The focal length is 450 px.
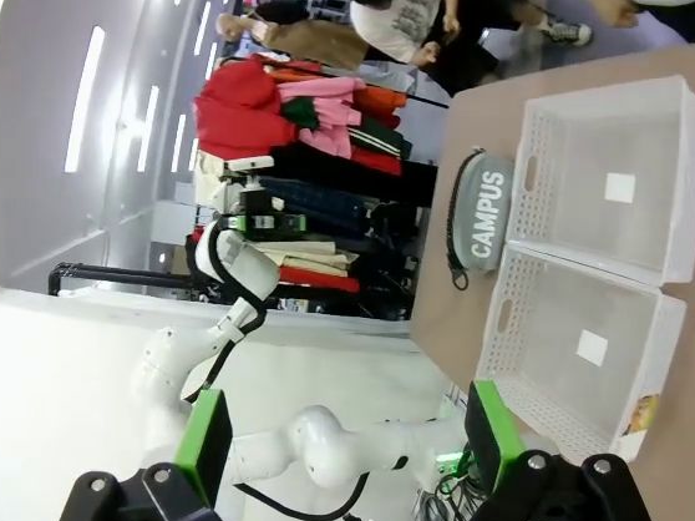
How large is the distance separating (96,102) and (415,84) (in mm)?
2576

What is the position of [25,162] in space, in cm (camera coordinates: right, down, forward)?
(-178.7, -55.0, 202.8)

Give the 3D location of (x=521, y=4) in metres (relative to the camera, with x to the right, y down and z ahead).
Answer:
(0.764, -1.127, 1.669)

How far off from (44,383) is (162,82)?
166.96 inches

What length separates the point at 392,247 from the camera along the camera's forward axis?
11.413 ft

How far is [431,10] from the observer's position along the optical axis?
5.696 ft

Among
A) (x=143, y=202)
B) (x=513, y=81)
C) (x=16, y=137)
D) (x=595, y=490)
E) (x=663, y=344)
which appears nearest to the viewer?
(x=595, y=490)

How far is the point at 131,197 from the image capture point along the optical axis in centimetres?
452.8

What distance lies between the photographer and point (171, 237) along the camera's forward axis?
610.3 cm

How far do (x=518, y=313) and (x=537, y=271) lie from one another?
6.9 centimetres

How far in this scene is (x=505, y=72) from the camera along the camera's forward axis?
225.7 centimetres

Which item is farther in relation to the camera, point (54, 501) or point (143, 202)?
point (143, 202)

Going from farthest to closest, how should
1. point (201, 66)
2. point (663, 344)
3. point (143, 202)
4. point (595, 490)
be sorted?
point (201, 66)
point (143, 202)
point (663, 344)
point (595, 490)

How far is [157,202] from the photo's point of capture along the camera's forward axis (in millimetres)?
5952

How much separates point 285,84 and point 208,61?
522.8 cm

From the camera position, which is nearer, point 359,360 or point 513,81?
point 513,81

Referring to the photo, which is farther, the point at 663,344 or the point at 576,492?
the point at 663,344

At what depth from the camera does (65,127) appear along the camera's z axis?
2473mm

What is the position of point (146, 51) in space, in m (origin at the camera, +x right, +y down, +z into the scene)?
(-2.007, -2.095, 3.892)

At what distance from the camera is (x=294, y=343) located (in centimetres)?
198.9

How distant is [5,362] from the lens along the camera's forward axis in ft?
5.397

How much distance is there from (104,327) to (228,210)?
132.9 cm

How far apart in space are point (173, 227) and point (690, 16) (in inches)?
250.04
